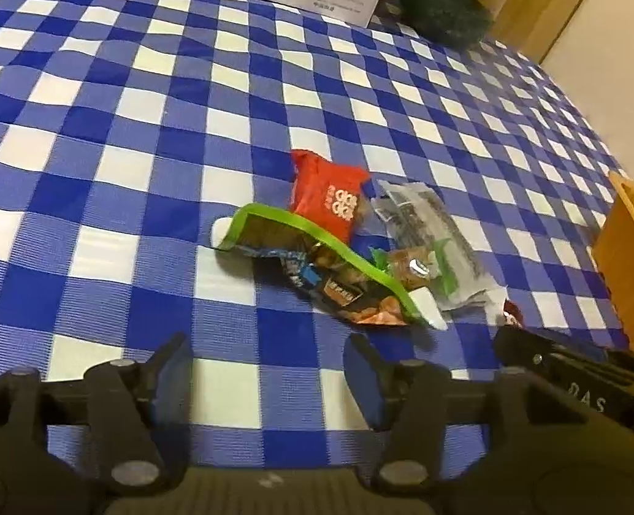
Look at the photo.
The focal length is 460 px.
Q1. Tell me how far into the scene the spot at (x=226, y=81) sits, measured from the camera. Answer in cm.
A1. 30.1

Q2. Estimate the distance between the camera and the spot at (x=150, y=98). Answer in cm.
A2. 25.9

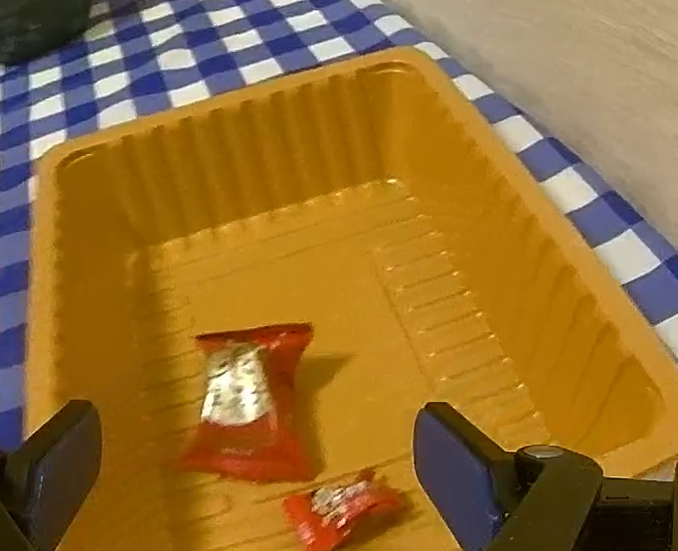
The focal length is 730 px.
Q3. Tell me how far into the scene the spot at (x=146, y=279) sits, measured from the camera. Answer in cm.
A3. 38.8

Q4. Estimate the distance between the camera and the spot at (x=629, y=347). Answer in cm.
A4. 23.7

